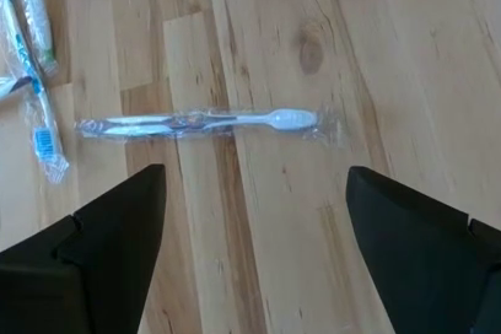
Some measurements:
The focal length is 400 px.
Question: If the green-bristled toothbrush near (37, 15) were pushed directly away from the white toothbrush near (287, 119), would it move to the right or left in the image?
Answer: Left

Question: Someone behind the camera has a finger on the white toothbrush near (287, 119). Should I tell them to slide it left or right to reach the green-bristled toothbrush near (37, 15)?
Answer: Left

